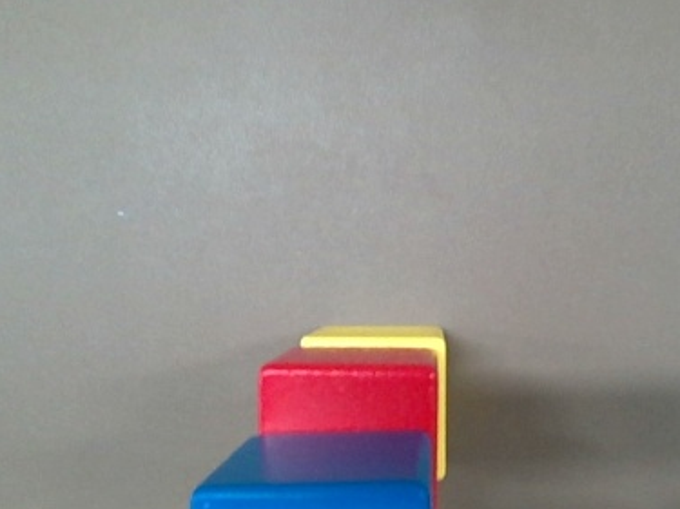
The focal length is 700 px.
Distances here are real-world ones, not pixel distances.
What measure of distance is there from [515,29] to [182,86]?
0.14 meters

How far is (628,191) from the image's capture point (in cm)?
27.3

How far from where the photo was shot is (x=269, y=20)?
0.29 metres

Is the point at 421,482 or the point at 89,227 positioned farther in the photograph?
the point at 89,227

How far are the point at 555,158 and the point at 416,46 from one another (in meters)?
0.07

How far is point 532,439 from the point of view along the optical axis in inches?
10.85

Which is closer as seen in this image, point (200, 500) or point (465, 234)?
point (200, 500)

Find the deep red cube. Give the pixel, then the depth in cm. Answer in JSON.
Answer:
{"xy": [350, 392], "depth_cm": 18.1}

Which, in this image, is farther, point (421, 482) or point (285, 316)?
point (285, 316)

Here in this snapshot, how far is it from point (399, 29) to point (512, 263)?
0.10m

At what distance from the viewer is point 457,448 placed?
280mm

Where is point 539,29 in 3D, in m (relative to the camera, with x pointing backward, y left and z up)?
(-0.279, -0.078, 0.087)

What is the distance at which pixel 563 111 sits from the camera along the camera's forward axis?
0.909 ft

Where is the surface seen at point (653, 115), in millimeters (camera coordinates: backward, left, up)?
(-272, -122, 54)

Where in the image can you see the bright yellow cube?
(385, 341)

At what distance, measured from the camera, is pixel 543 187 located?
0.910 ft

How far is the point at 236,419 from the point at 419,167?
0.13 m

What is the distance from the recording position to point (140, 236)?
0.977 feet

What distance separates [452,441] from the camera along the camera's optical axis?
0.918ft
